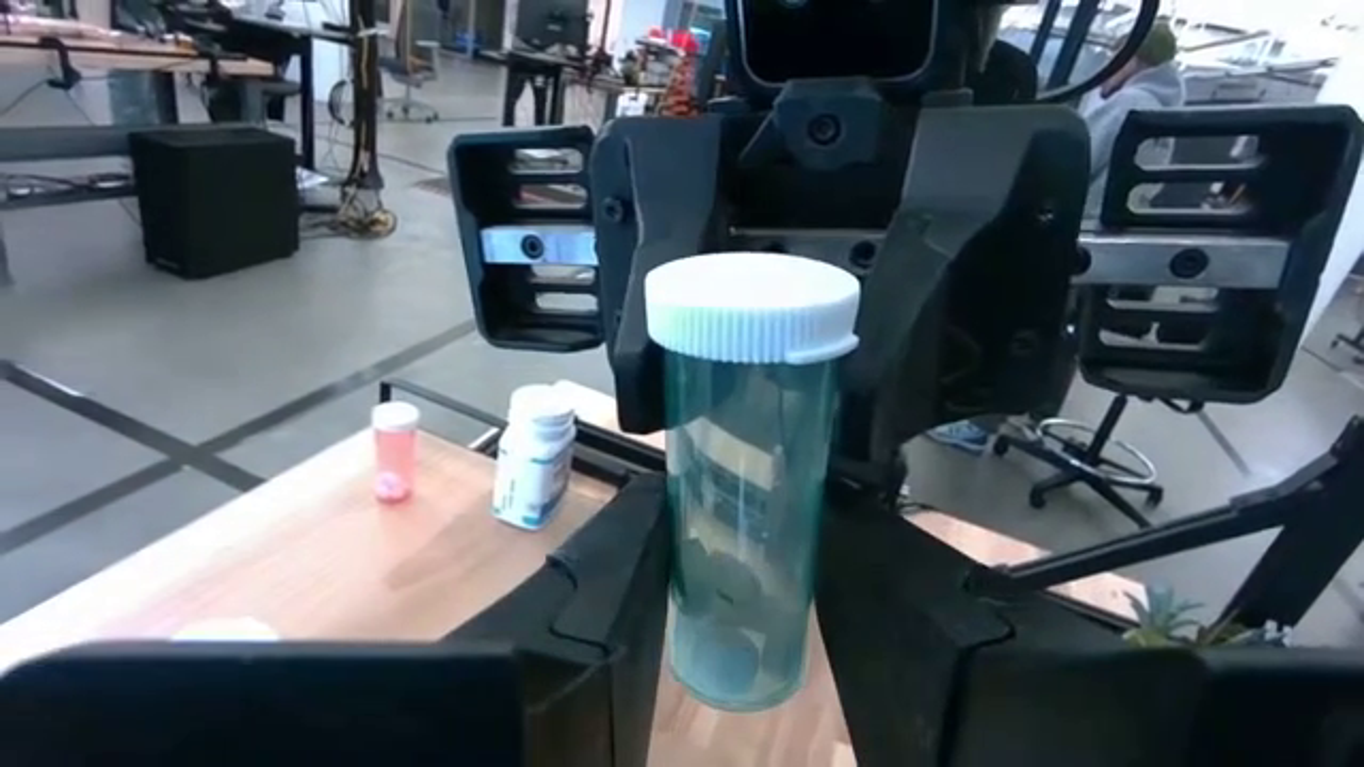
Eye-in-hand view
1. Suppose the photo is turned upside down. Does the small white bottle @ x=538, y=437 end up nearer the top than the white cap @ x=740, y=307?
yes
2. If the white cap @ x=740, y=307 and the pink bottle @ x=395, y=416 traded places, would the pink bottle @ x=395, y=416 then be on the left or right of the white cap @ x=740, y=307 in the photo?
right
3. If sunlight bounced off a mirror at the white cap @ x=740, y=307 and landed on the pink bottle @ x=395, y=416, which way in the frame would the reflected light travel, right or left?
left
